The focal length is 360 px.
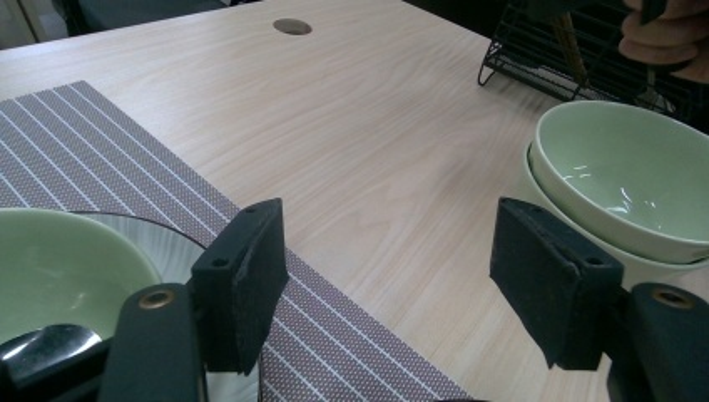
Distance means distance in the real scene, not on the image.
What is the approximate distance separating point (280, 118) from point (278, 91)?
0.05 meters

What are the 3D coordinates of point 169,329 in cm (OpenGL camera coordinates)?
(-2.8, -1.9, -5.5)

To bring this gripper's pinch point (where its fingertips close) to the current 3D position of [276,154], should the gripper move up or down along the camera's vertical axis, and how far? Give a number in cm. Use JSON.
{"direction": "up", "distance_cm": 4.4}

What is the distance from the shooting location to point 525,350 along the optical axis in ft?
0.69

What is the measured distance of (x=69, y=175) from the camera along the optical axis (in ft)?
0.79

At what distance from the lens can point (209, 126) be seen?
30.0 cm

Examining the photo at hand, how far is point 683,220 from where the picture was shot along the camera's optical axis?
9.17 inches

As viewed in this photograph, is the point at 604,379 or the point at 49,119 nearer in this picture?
the point at 604,379

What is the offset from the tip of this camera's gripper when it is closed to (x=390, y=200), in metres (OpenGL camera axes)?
(0.017, 0.008, -0.164)

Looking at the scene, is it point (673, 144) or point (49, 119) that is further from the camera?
point (49, 119)

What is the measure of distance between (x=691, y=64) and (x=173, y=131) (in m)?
0.39

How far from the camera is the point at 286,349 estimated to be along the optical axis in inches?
7.41

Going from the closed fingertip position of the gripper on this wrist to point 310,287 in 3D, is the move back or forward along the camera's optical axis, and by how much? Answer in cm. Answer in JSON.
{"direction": "forward", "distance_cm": 10.2}

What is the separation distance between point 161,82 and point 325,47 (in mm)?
194

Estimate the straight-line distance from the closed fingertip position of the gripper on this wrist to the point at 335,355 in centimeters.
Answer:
10.8

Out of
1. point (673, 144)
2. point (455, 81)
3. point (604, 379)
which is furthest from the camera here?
point (455, 81)

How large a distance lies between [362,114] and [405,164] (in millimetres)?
76

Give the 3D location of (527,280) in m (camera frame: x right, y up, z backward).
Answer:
(0.041, -0.019, -0.086)

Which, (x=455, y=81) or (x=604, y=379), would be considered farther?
(x=455, y=81)

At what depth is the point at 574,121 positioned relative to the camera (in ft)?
0.84

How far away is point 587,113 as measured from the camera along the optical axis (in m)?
0.26

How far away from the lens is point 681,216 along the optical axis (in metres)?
0.23

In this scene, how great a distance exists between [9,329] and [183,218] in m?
0.10

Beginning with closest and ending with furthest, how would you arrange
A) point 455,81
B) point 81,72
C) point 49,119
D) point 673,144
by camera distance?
1. point 673,144
2. point 49,119
3. point 81,72
4. point 455,81

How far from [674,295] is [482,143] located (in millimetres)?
308

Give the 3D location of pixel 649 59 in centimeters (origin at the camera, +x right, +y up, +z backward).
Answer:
(21.3, 10.2, -26.0)

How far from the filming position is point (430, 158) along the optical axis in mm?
324
